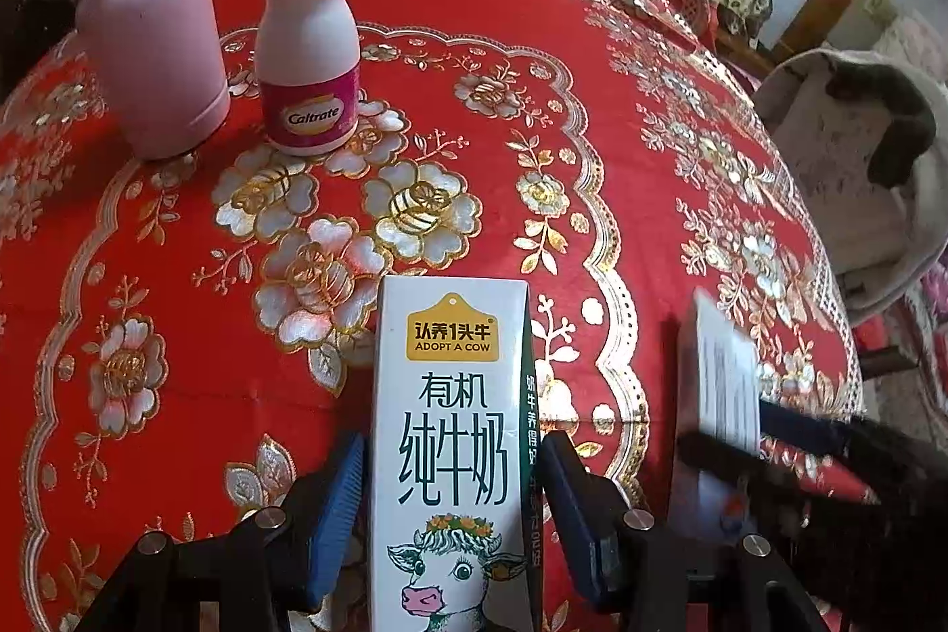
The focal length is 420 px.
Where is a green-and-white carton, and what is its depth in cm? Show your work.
Position in the image: (457, 498)
Endpoints: (372, 472), (532, 472)
Size in pixels = 532 − 372 = 160 px
Actual size ≈ 4.1 cm
Depth = focal length × actual size / size in pixels = 420 × 4.1 / 160 = 10.8 cm
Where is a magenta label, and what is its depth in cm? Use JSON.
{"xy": [302, 116], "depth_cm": 15.9}
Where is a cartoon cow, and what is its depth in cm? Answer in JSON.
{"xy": [449, 562], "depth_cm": 9.2}
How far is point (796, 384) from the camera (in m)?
0.194
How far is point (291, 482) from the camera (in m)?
0.132
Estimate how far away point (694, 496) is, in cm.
13.6
